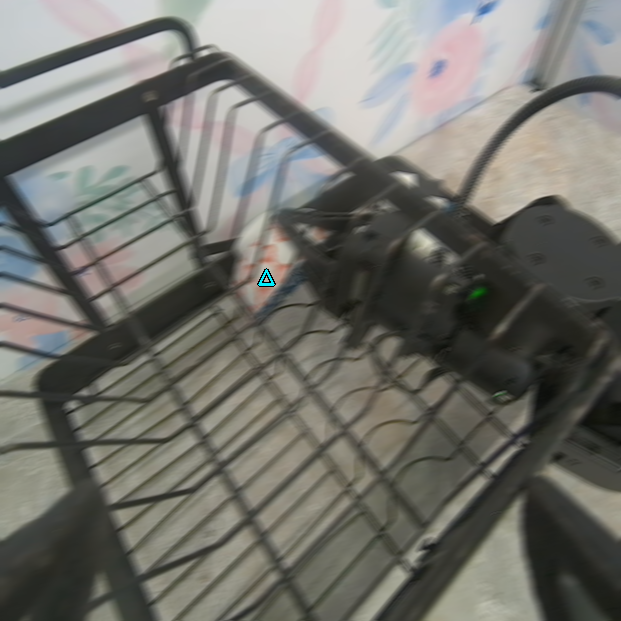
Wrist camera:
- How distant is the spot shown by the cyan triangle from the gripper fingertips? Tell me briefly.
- Roughly 9.6 inches.
